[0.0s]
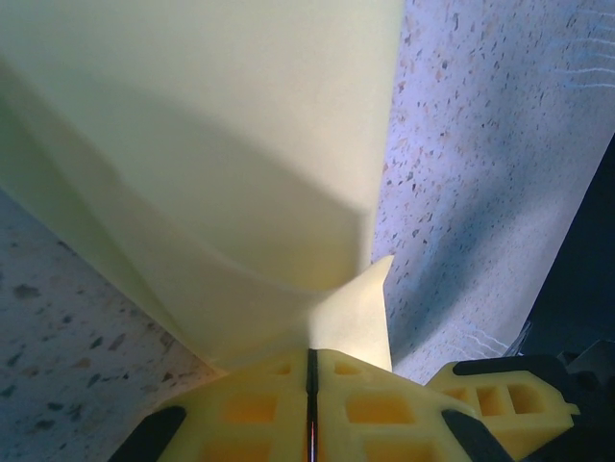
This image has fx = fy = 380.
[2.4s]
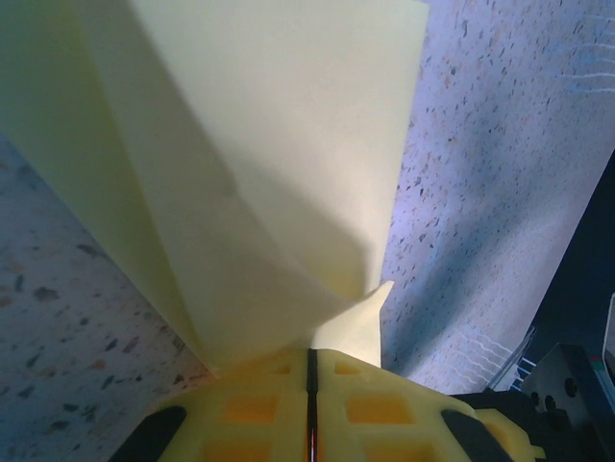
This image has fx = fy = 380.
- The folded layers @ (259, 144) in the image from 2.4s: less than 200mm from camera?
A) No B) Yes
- B)
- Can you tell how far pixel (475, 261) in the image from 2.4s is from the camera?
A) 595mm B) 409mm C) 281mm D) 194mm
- D)
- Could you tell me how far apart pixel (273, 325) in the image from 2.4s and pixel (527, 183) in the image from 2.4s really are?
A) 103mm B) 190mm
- B)
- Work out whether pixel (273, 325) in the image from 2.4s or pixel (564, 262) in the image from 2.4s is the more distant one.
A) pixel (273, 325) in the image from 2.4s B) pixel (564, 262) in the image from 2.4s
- B)
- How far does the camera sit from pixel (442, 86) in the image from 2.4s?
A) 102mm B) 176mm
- A)
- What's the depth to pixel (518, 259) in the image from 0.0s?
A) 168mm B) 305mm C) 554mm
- B)
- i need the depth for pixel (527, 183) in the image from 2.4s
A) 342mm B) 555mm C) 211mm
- C)
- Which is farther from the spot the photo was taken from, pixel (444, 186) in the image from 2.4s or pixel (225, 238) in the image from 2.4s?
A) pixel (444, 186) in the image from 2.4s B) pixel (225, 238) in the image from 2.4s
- A)
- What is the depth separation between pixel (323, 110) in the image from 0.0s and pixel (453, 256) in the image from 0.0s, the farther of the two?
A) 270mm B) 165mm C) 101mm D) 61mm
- C)
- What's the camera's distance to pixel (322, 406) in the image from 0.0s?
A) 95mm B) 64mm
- B)
